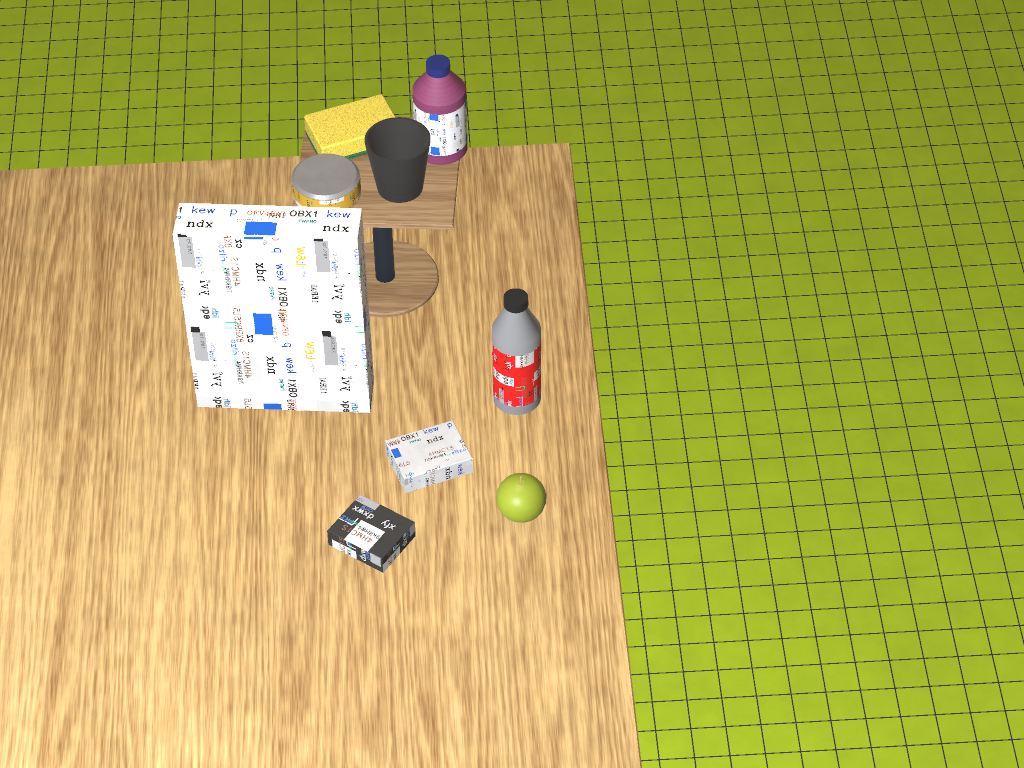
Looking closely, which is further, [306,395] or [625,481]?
[625,481]

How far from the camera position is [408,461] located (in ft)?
10.429

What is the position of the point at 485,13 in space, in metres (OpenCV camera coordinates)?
(-0.049, -0.681, 4.791)

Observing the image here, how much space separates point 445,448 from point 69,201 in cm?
70.7

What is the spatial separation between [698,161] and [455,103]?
4.406 ft

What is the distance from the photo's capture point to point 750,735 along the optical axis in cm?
368.6

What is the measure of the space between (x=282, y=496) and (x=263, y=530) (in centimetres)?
5.7

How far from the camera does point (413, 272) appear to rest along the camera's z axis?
343.0cm

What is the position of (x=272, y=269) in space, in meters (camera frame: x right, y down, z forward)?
(-0.284, -0.136, 3.094)

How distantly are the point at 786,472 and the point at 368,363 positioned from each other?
1009mm

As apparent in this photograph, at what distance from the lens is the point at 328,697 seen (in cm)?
297.1

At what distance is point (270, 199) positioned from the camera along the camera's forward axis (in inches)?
139.39

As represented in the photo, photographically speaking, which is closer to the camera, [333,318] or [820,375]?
[333,318]

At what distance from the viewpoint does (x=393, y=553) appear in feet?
10.159

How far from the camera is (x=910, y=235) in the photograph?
4378 mm

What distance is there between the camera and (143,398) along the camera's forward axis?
3291 mm

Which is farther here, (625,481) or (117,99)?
(117,99)

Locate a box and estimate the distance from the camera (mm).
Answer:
(429, 456), 3184 mm
